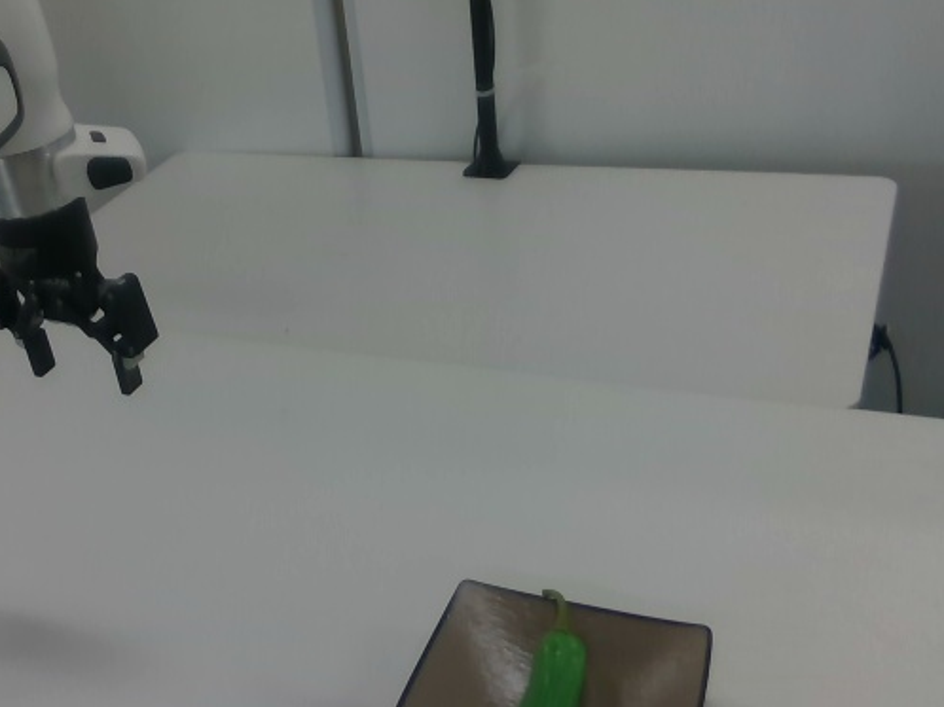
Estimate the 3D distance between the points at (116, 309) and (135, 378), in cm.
7.1
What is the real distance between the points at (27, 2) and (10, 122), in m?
0.087
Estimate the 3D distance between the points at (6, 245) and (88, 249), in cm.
6.0
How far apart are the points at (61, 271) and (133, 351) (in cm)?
8.2
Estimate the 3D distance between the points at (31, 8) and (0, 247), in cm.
17.7
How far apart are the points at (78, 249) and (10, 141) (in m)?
0.102
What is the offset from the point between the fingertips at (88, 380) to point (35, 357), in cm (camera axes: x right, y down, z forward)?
-4.5, -1.9, 0.2
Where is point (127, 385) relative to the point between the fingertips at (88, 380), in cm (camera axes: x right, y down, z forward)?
3.9, 0.5, -3.1
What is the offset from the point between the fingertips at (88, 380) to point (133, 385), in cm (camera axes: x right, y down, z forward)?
4.4, 0.5, -3.4
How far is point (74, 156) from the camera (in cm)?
82.7
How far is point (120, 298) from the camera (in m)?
0.874
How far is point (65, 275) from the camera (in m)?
0.883
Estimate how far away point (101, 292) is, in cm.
88.8
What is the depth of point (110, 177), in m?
0.846
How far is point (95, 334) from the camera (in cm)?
90.0
